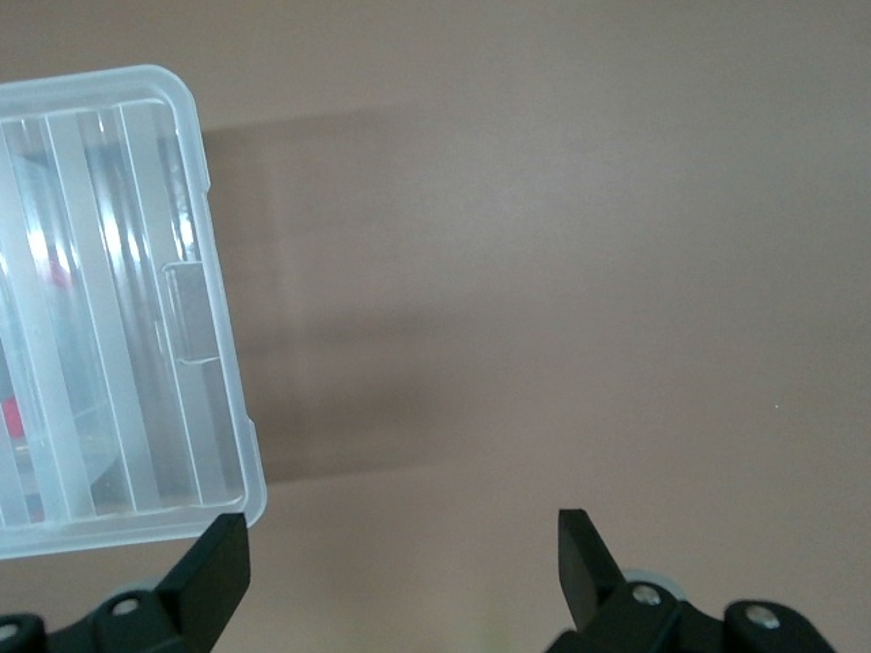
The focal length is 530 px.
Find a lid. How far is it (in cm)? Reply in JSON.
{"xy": [123, 299], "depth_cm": 48.4}
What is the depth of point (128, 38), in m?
0.579
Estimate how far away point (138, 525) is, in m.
0.487
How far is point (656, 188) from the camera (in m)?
0.596
